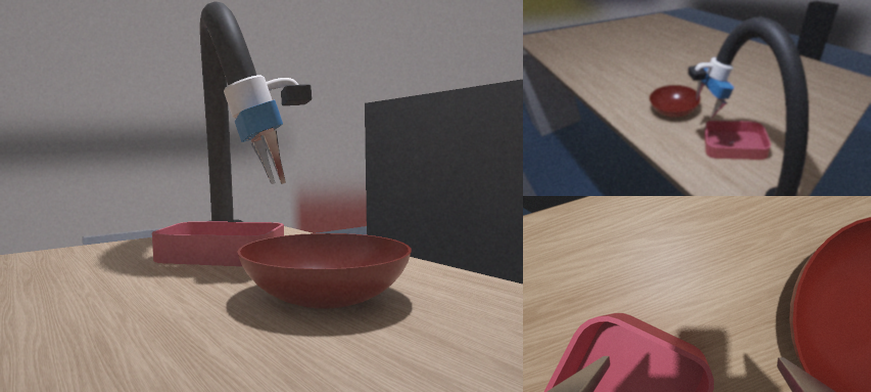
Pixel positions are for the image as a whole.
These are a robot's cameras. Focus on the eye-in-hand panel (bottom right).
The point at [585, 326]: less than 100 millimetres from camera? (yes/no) no
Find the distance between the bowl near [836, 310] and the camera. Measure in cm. approximately 24.4 centimetres
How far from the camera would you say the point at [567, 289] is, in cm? approximately 22.4 centimetres
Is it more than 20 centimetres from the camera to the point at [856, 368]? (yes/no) yes
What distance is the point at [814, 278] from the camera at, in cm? approximately 23.5 centimetres
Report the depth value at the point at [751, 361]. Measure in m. approximately 0.238 metres
